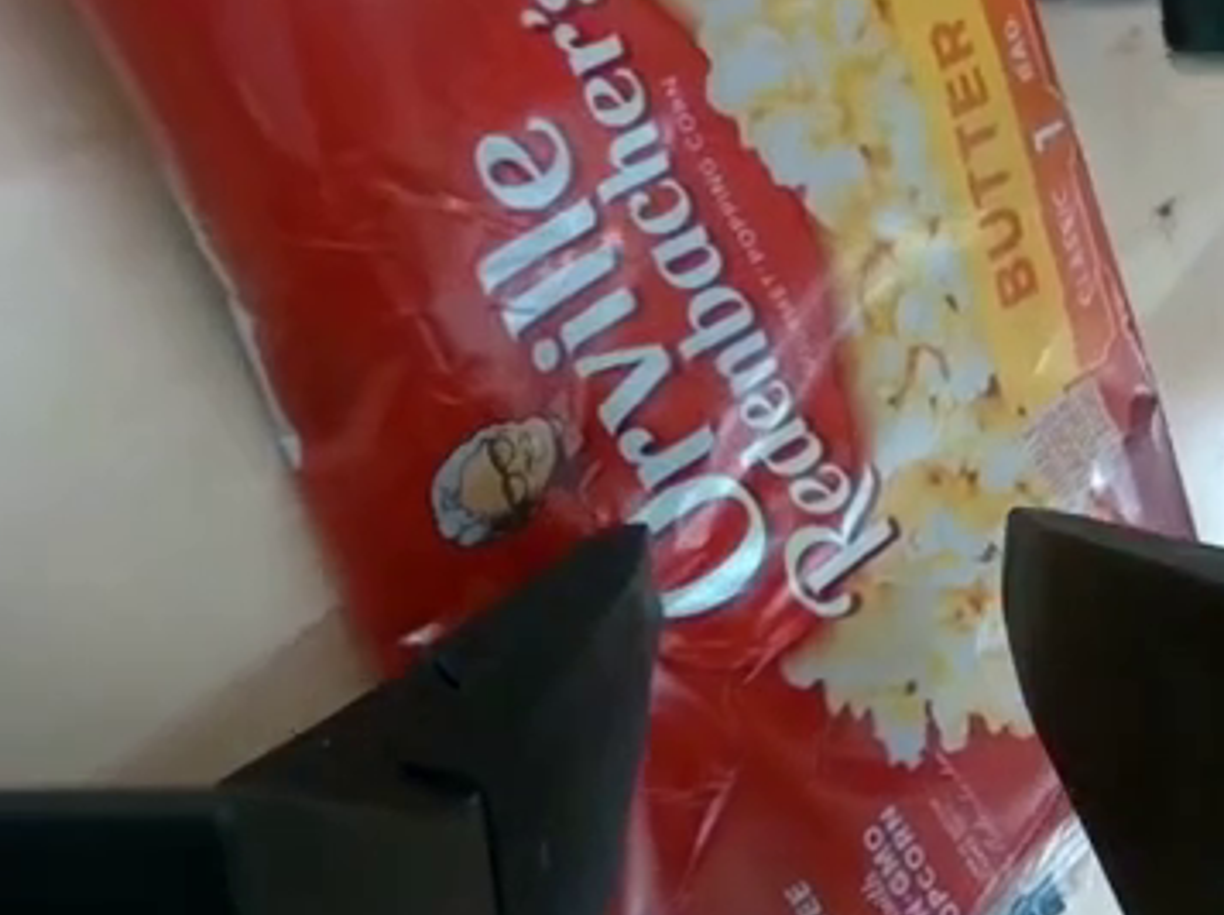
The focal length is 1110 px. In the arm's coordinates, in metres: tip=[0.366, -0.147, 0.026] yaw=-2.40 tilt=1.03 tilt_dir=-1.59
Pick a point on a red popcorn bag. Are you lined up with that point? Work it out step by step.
Red popcorn bag: pixel (564, 18)
Spot straight below the gripper: (818, 571)
Error right in the image ≈ -0.038 m
Error up in the image ≈ 0.042 m
Image right, in the arm's axes = (cos(yaw), sin(yaw)) = (cos(-2.40), sin(-2.40)) = (-0.737, -0.675)
Image up, in the arm's axes = (-sin(yaw), cos(yaw)) = (0.675, -0.737)
Move = error right · image right + error up · image up = -0.038 · (-0.737, -0.675) + 0.042 · (0.675, -0.737) = (0.056, -0.005) m
New position = tip + move = (0.366, -0.147) + (0.056, -0.005) = (0.422, -0.152) m
Length of the move = √(0.056² + (-0.005)²) = 0.056 m
Lined up (within 0.02 m)? 0.056 ≥ 0.02, so no
